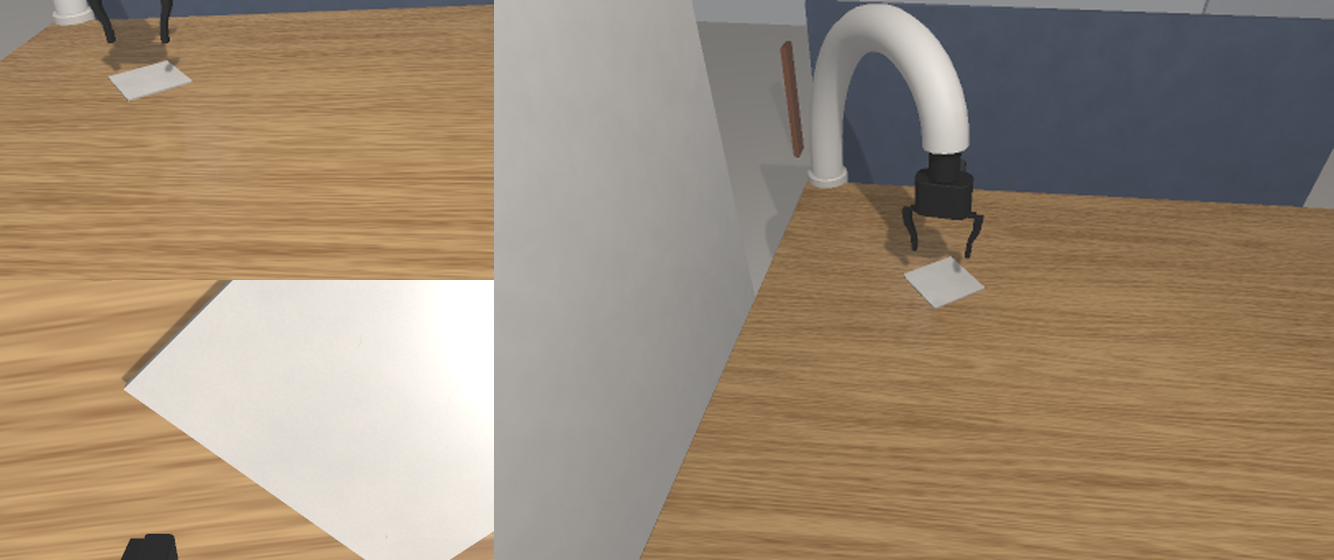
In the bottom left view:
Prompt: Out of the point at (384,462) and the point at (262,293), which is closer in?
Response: The point at (262,293).

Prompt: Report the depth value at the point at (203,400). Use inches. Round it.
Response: 8 inches.

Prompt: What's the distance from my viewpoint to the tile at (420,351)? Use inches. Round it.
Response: 7 inches.

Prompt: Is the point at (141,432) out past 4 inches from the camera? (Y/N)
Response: Y.

